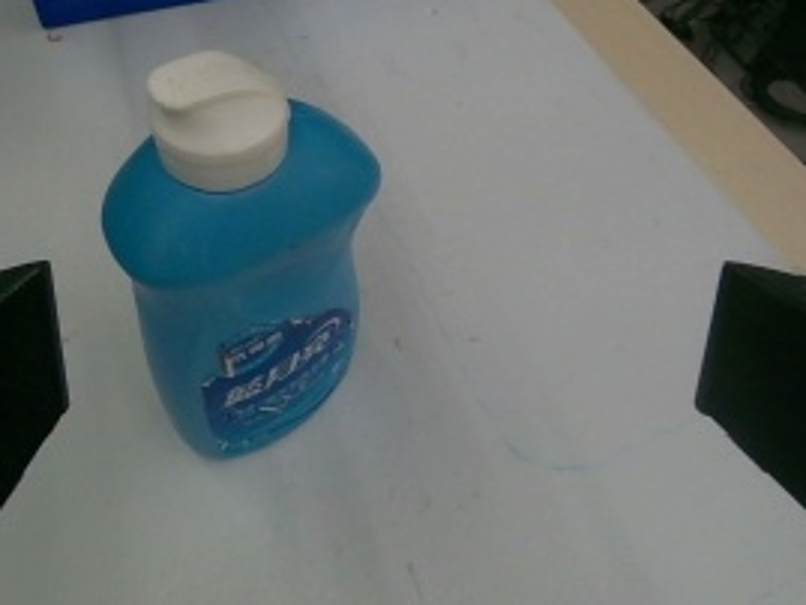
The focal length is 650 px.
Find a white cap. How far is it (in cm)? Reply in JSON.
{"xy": [220, 106], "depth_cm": 14.5}
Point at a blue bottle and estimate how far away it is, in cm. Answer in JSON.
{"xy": [238, 196], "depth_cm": 16.1}
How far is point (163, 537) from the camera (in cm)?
27.2
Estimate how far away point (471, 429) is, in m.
0.304
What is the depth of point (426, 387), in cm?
31.5
